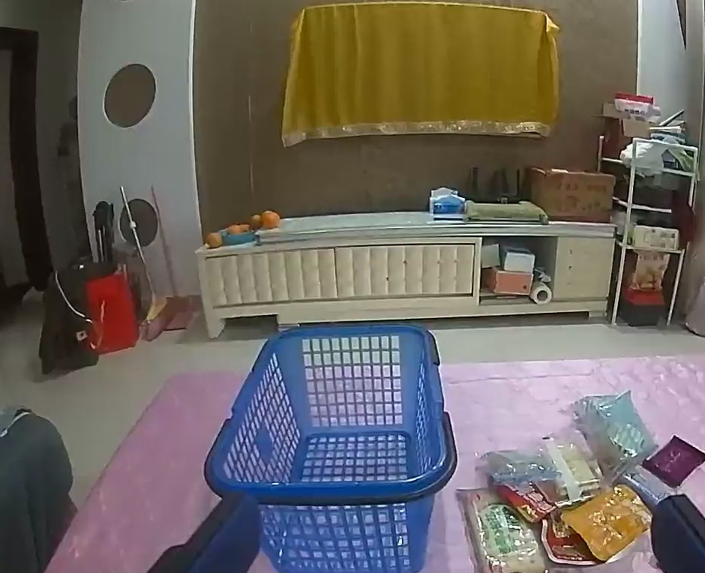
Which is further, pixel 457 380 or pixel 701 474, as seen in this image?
pixel 457 380

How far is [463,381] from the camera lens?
58.2 cm

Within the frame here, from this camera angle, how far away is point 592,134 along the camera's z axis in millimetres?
1751

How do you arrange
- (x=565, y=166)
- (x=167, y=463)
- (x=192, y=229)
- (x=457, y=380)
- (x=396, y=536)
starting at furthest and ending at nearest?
(x=192, y=229), (x=565, y=166), (x=457, y=380), (x=167, y=463), (x=396, y=536)

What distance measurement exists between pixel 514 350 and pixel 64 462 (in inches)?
53.98

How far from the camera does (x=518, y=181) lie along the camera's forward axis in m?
1.844

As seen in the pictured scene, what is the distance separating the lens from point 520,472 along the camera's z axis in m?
0.377

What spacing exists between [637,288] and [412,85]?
3.995 ft

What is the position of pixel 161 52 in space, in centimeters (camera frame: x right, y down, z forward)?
(-90.8, -106.8, 177.0)

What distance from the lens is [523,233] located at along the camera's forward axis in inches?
62.50

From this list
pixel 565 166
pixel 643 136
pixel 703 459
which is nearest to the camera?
pixel 703 459

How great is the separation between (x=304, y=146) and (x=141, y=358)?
107.5 cm

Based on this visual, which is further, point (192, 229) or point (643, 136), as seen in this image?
point (192, 229)

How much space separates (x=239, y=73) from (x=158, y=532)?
6.176 feet

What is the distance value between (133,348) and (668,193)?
7.386ft

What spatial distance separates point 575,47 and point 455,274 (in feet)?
3.779

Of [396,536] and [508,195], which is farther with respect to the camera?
[508,195]

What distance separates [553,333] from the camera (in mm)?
1598

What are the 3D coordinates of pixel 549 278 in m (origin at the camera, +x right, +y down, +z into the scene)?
(0.757, -0.045, 1.675)

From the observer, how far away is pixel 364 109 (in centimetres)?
175.9

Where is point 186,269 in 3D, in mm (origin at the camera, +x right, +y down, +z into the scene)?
(-782, -99, 2064)

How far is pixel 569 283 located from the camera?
5.433 feet

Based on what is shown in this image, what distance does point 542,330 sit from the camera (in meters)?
1.620
